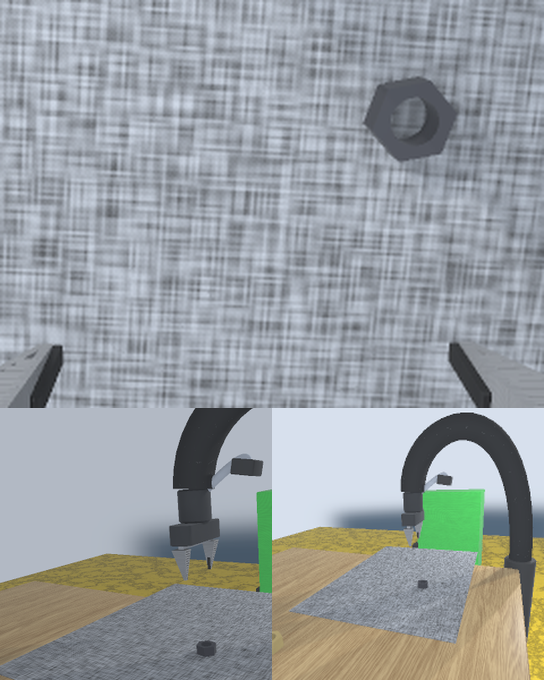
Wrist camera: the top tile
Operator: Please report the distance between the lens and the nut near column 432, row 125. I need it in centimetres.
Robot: 25.3 cm.
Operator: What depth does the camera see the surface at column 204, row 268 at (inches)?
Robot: 10.5 in.
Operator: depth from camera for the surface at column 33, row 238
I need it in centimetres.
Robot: 25.7 cm.
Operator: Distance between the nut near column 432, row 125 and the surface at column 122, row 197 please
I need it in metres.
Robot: 0.112 m.
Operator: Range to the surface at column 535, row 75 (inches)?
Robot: 10.2 in.
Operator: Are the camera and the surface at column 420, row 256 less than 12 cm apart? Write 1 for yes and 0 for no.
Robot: 0
